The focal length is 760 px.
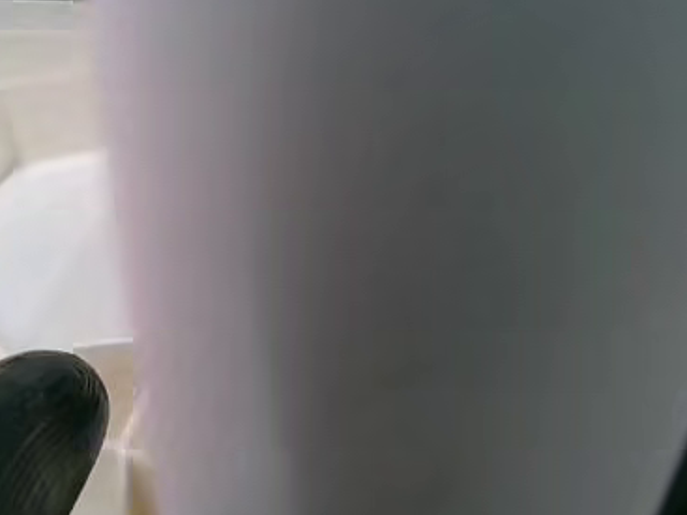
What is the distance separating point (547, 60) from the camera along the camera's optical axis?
0.121 ft

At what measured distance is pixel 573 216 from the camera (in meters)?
0.040

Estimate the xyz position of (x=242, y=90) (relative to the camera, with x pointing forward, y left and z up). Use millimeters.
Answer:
(40, 5, 9)

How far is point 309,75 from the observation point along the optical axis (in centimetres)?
3.8

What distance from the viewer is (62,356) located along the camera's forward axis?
0.088m

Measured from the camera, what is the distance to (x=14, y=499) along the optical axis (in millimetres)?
66

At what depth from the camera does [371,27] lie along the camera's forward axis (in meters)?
0.037

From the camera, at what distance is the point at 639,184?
42 mm

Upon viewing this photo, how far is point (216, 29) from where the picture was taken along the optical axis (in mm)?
41

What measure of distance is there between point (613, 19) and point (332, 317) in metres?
0.020

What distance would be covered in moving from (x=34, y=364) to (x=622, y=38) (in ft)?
0.226

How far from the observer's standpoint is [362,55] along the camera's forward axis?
1.46 inches

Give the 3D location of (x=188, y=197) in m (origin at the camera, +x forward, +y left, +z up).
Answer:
(0.045, 0.009, 0.004)

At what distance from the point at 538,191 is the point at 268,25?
16 millimetres

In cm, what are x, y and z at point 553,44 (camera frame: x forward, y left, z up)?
(3.7, -0.9, 1.0)
